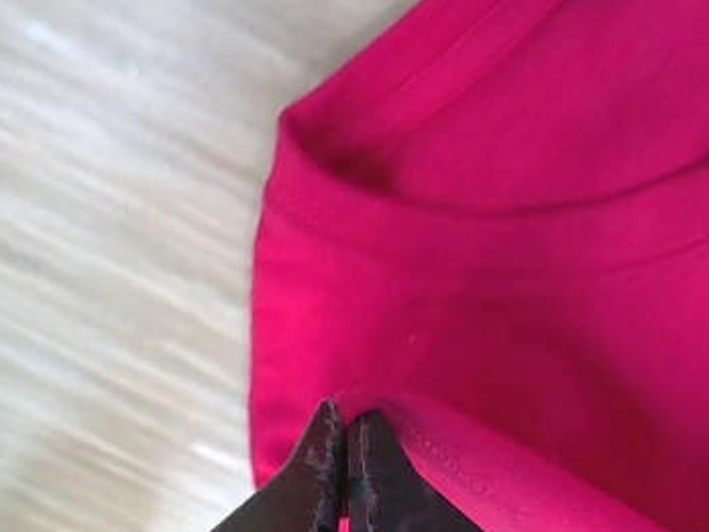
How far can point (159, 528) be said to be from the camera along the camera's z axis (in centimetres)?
26.8

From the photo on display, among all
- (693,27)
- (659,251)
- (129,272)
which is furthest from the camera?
(129,272)

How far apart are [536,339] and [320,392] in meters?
0.064

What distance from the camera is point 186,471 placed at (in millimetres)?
257

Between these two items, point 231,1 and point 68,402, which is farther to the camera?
point 68,402

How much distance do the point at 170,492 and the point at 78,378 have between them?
4.9cm

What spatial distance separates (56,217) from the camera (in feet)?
0.746

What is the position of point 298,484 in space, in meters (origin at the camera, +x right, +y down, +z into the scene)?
(-0.008, 0.029, 0.106)

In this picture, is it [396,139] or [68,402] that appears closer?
[396,139]

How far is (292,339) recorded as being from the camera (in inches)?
8.94

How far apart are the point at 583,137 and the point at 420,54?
0.044 meters

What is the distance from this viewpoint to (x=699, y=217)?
0.199 m

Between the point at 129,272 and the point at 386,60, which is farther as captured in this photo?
the point at 129,272

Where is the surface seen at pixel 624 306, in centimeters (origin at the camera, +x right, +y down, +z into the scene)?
(7.2, 1.1, 21.2)

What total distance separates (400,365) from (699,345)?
3.23 inches

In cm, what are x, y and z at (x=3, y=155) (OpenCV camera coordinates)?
(-9.6, -3.0, 22.2)

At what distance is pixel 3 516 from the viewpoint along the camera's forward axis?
0.276m

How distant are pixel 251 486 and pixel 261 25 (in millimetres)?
141

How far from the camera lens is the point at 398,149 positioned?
0.203 meters

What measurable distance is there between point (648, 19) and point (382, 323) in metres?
0.101

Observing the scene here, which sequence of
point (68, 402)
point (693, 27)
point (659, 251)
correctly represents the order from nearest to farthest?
point (693, 27) < point (659, 251) < point (68, 402)

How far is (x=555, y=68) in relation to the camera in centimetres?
19.0

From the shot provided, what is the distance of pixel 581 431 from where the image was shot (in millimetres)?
230
